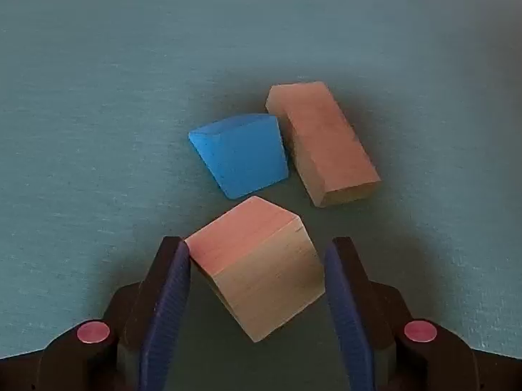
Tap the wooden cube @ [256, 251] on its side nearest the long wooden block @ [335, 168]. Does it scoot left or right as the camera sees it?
Left
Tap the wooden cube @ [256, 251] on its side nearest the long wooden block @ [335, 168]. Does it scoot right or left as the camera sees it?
Left
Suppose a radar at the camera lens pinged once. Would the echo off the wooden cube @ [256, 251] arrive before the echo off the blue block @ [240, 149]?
Yes
